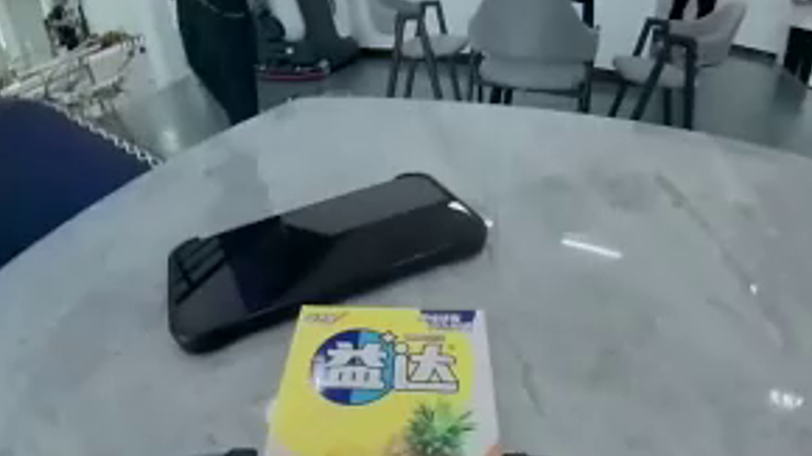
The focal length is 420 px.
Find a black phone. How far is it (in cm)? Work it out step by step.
Location: (329, 255)
Edge pixels: (166, 307), (461, 200)
Span in the image = √((461 - 166)² + (307 - 200)²) = 314 px
Physical span ≈ 15.2 cm
Depth = focal length · physical span / span in the image = 420 · 15.2 / 314 = 20.3 cm
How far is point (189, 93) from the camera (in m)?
3.341
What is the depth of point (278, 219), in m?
0.221
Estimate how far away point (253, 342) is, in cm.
16.8
